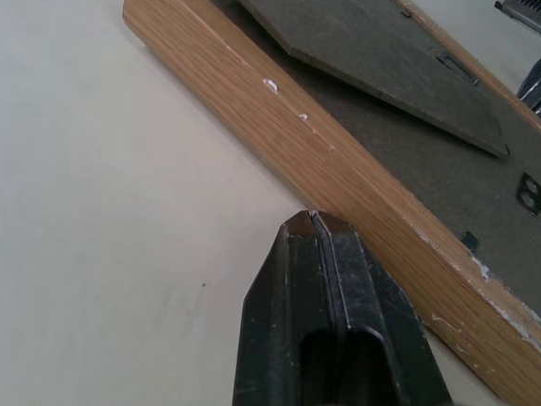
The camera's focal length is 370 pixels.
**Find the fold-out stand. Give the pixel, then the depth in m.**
(357, 49), 0.111 meters

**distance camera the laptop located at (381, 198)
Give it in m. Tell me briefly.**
I don't see the laptop anywhere in the frame.

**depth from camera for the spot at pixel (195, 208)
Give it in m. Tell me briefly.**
It's 0.103 meters away.

